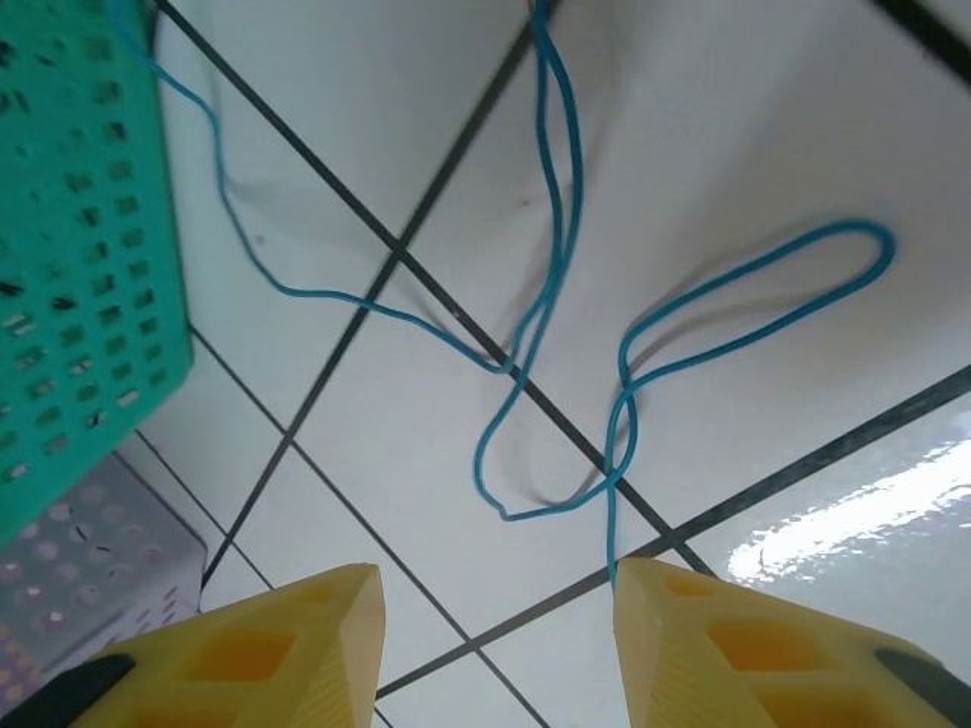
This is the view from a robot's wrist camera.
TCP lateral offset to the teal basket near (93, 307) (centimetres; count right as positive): -11.9
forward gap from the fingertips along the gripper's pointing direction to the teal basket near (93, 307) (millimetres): 99
